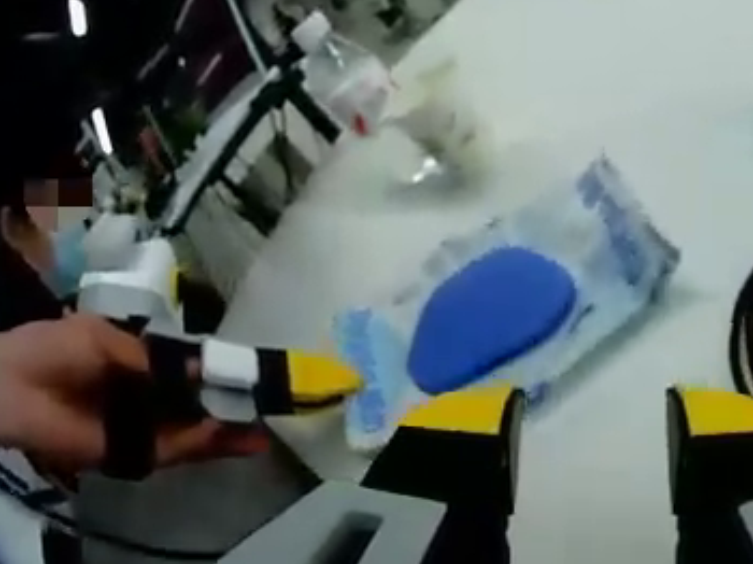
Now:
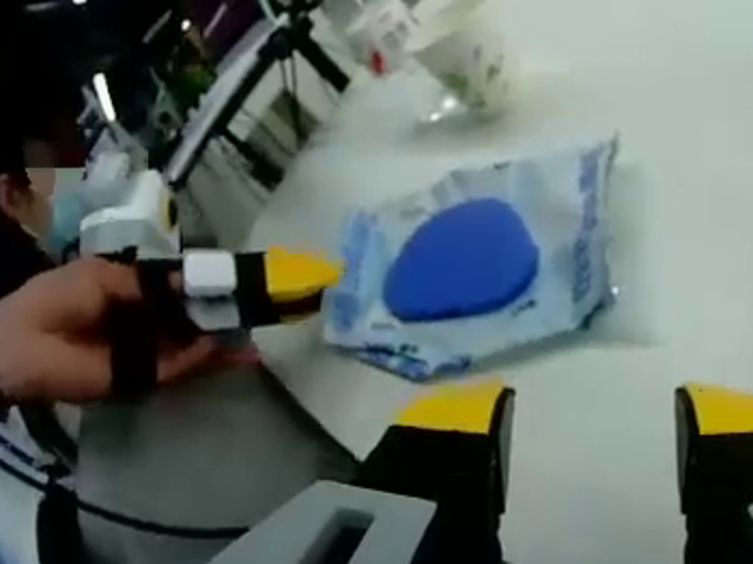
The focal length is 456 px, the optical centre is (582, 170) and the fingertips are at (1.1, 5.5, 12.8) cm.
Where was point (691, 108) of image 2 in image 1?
[653, 175]
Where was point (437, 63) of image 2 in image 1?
[415, 129]
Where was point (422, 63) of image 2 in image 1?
[401, 128]
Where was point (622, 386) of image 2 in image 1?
[610, 430]
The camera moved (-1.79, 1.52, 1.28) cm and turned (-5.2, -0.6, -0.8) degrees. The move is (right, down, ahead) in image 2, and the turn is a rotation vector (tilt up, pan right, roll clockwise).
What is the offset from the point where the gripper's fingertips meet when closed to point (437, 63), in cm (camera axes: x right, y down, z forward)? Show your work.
Match in image 1: (415, 129)
Lens distortion: too large to triangulate
Depth: about 30.3 cm
Right of the camera: about -10.2 cm
Down from the camera: about -7.6 cm
Offset = (right, down, depth) - fingertips = (-10.2, -7.6, 30.3) - (1.1, 5.5, 12.8) = (-11.3, -13.1, 17.5) cm
If I closed now, would that point be between the fingertips? no
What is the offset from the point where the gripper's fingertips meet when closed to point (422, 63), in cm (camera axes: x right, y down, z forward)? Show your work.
Match in image 1: (401, 128)
Lens distortion: too large to triangulate
Depth: about 30.7 cm
Right of the camera: about -11.5 cm
Down from the camera: about -7.7 cm
Offset = (right, down, depth) - fingertips = (-11.5, -7.7, 30.7) - (1.1, 5.5, 12.8) = (-12.6, -13.2, 17.9) cm
If I closed now, would that point be between the fingertips? no
